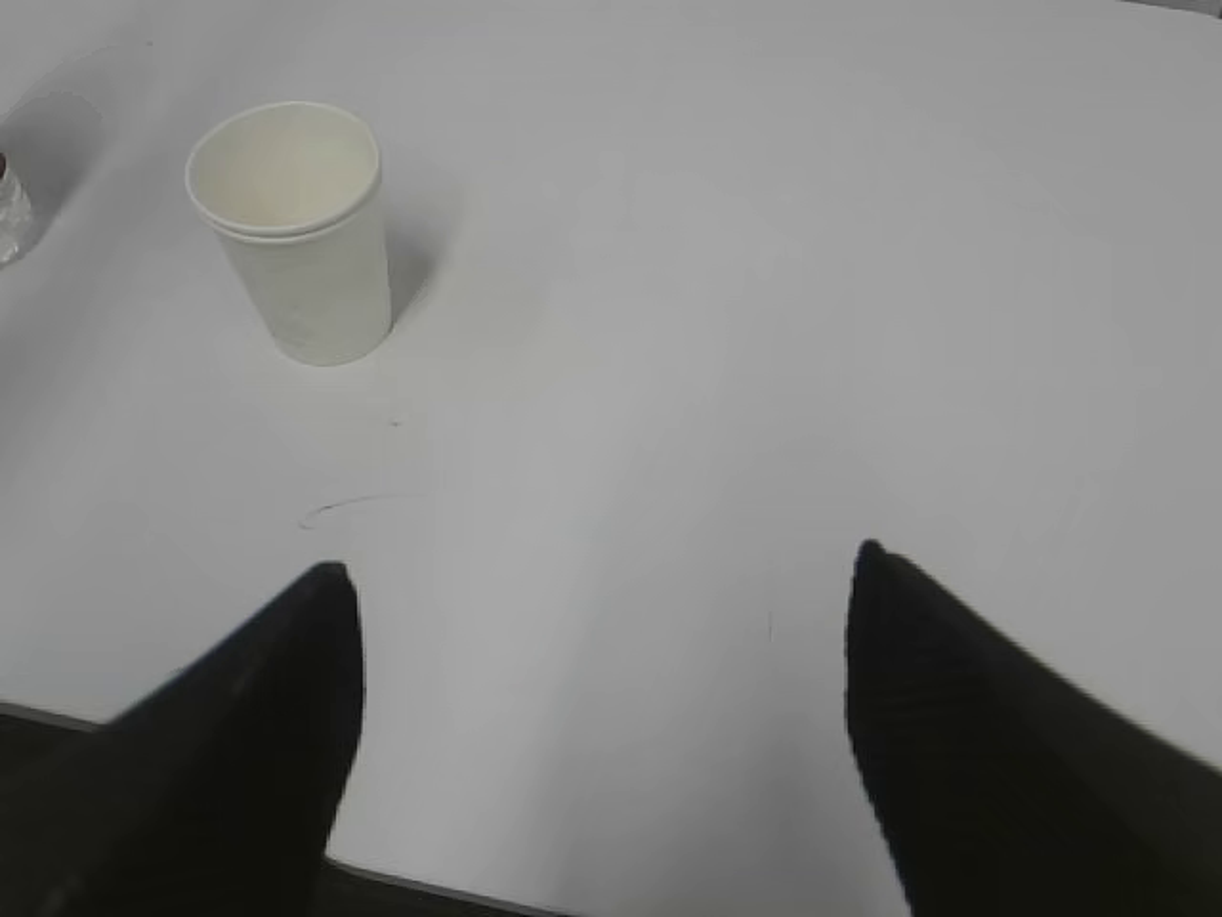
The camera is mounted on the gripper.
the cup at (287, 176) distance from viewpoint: 15 inches
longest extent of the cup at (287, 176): 4 inches
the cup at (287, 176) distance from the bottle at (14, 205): 6 inches
